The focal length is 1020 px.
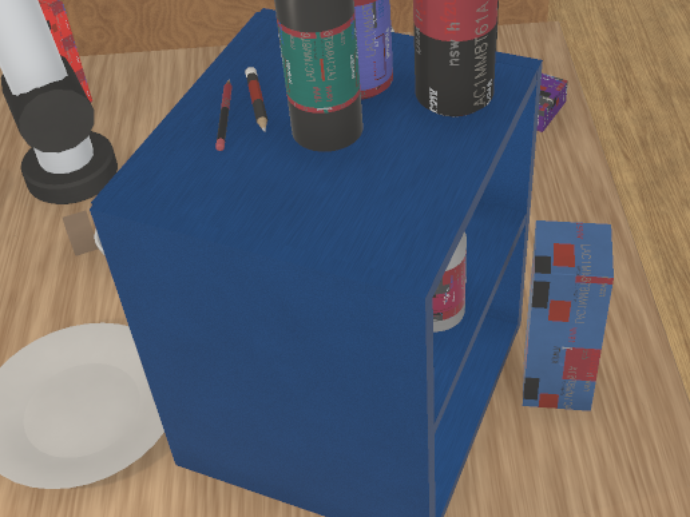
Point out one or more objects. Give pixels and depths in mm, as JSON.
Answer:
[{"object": "pencil", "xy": [257, 98], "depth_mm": 878}, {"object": "jar", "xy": [455, 16], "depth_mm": 780}, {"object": "box", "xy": [567, 313], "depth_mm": 969}]

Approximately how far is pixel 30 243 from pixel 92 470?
38.3cm

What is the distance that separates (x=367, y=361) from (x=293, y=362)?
0.243 ft

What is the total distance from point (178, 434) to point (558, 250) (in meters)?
0.413

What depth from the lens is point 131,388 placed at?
1.136m

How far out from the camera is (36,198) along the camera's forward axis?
4.496 ft

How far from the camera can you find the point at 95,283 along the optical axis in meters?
1.258

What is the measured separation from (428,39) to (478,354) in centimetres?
42.9

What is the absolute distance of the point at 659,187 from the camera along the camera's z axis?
2.329 metres

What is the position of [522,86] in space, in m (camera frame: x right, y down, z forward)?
(0.155, -0.151, 0.881)

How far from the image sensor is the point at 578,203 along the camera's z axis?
1.298 metres

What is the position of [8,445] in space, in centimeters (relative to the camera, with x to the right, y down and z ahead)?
(-35.3, 19.7, 108.5)

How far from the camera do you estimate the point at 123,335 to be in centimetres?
117.4

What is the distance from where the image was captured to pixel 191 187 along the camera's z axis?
816 millimetres

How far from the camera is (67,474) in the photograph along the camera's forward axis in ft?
3.448
